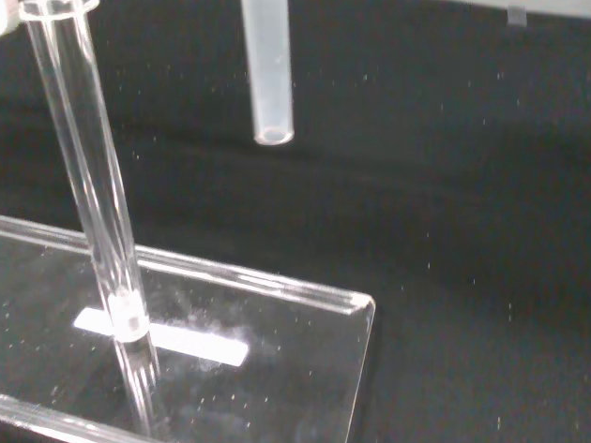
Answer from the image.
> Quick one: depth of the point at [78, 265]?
28.1 centimeters.
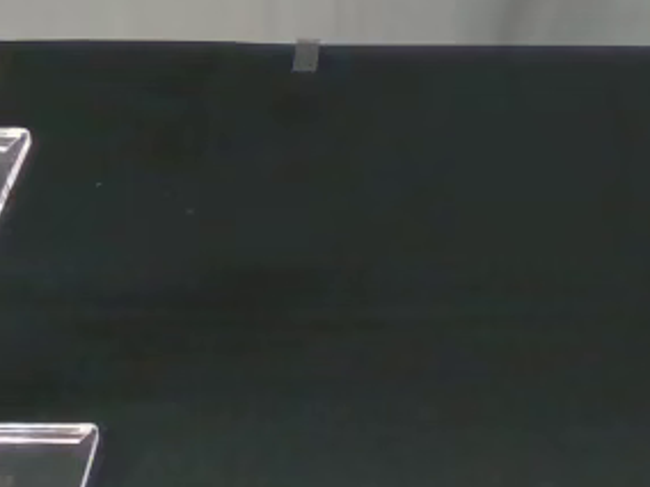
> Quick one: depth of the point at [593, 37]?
144.8 centimeters.
